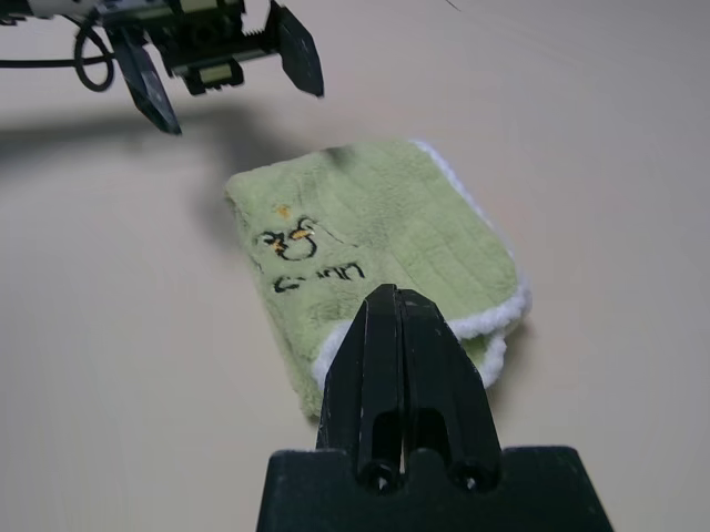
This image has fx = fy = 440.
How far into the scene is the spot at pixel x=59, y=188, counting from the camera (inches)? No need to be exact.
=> 12 in
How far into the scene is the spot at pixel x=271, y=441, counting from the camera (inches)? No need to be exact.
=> 8 in
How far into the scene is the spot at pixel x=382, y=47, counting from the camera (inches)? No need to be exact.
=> 21 in
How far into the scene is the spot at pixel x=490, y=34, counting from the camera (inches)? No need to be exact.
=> 23 in
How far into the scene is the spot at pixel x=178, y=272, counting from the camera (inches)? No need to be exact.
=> 11 in
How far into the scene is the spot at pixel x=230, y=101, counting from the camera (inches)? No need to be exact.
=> 16 in
